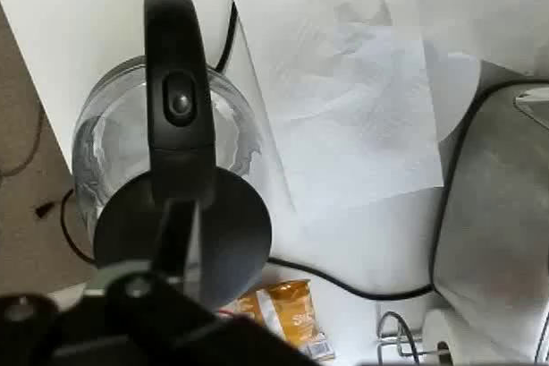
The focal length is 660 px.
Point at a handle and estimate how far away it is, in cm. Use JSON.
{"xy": [181, 128], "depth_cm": 38.2}
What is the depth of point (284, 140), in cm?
61.2
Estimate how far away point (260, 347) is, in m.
0.09
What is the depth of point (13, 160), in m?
1.37
